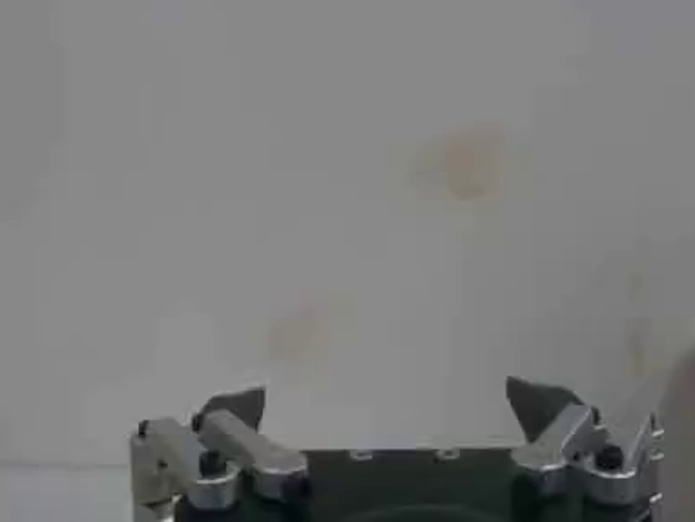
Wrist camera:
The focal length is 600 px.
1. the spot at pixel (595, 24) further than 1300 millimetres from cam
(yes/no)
No.
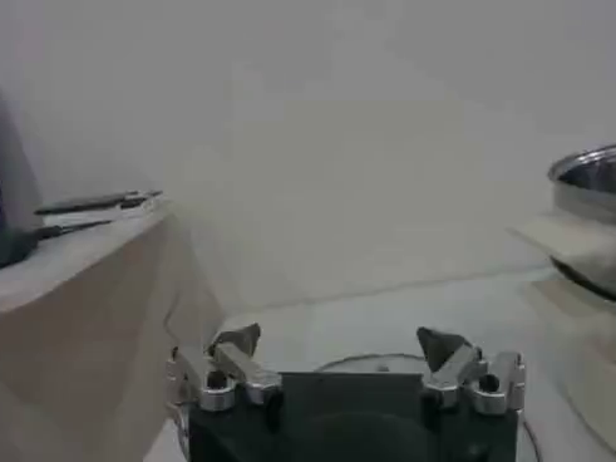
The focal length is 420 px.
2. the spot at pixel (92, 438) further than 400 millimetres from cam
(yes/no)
Yes.
